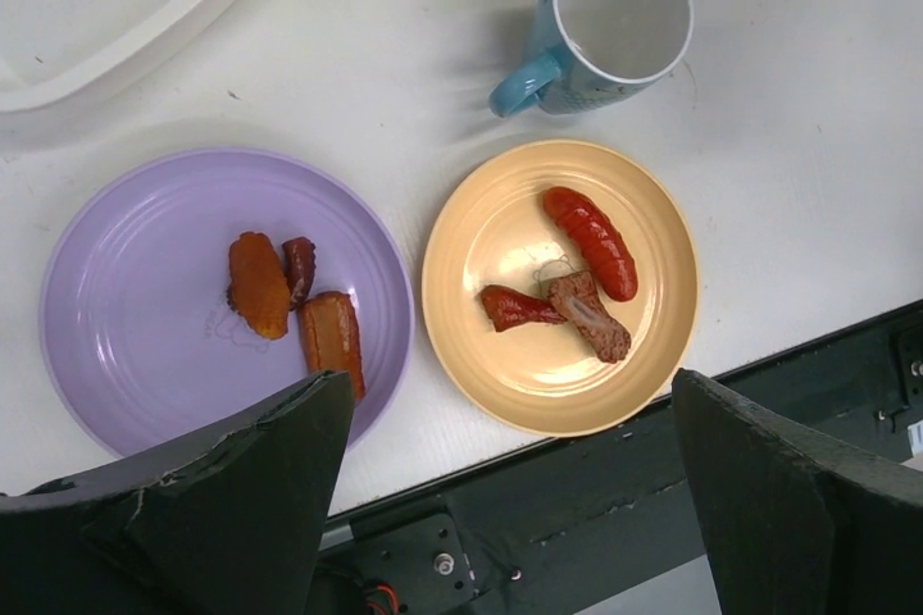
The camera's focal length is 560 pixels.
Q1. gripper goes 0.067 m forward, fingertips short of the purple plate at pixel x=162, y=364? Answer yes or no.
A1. Yes.

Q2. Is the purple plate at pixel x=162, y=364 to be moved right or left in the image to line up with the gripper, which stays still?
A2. right

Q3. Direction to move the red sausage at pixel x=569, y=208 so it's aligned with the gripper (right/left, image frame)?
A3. left

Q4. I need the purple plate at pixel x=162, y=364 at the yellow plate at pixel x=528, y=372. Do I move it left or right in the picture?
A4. right

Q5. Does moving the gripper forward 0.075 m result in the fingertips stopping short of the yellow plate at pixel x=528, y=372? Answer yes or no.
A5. Yes.

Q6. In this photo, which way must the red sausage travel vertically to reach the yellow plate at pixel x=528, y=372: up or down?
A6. down

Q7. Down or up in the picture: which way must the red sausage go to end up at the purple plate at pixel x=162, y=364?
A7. down

